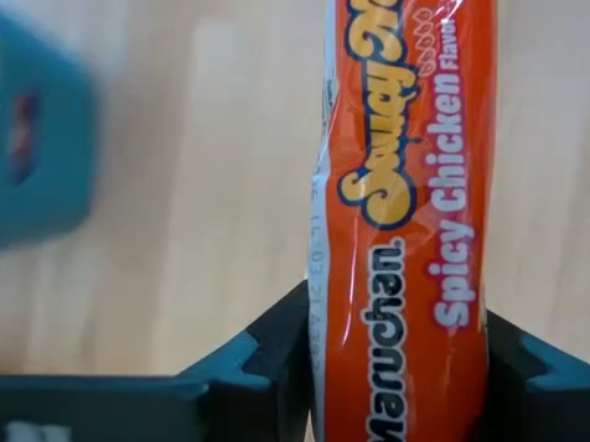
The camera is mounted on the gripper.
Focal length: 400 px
<question>How far is the surface at column 9, row 95 from me, looking through this camera? Answer in cm. Return JSON.</question>
<answer>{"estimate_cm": 20}</answer>
<question>From where this photo was taken, how far away is the surface at column 181, row 256? Answer in cm. Return JSON.</question>
<answer>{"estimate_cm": 26}</answer>
<question>Tell me the distance from the viewpoint to the surface at column 304, row 287. Answer in cm. Return JSON.</question>
<answer>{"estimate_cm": 10}</answer>
<question>Give me the direct distance from the surface at column 9, row 95 to the surface at column 118, row 185. Answer in cm. Return JSON.</question>
<answer>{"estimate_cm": 8}</answer>
<question>what is distance of the surface at column 456, row 195 to the camera
Answer in cm. Return JSON.</question>
<answer>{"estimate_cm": 6}</answer>
<question>Camera-to-surface at column 118, row 185 range? Answer in cm. Return JSON.</question>
<answer>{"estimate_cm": 27}</answer>
<question>is the surface at column 76, row 360 more distant from the lens than the surface at column 288, row 36
Return JSON.</question>
<answer>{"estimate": true}</answer>
